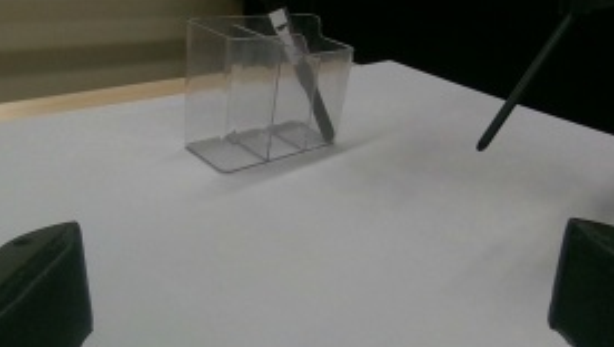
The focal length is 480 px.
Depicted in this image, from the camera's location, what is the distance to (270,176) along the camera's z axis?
36.5cm

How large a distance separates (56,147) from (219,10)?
5.105 ft

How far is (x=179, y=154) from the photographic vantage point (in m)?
0.374

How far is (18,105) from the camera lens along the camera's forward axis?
46.1cm

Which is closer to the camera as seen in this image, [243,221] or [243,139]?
[243,221]

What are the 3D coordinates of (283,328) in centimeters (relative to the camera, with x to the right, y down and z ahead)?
(-1.1, 7.5, 23.0)

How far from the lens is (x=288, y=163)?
39.0 cm

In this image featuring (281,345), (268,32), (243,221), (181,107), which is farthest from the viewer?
(181,107)

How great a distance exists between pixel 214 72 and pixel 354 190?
0.133 m

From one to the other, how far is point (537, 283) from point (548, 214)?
10.1 cm

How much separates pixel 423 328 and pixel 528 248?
0.416 feet

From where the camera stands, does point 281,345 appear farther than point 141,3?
No

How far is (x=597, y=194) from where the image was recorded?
16.72 inches

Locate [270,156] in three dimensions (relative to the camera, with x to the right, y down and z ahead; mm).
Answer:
(-30, -13, 383)

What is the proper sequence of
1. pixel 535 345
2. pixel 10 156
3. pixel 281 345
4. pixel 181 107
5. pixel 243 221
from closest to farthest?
pixel 281 345, pixel 535 345, pixel 243 221, pixel 10 156, pixel 181 107

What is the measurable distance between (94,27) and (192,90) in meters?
1.305

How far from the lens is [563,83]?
98.2 cm

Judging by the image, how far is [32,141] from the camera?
0.357 m

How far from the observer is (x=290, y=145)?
0.394m

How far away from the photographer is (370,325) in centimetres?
24.1

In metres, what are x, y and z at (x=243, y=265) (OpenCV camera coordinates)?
(-0.036, 0.052, 0.267)

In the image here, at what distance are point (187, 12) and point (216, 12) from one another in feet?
0.419

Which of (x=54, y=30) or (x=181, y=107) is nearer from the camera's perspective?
(x=181, y=107)
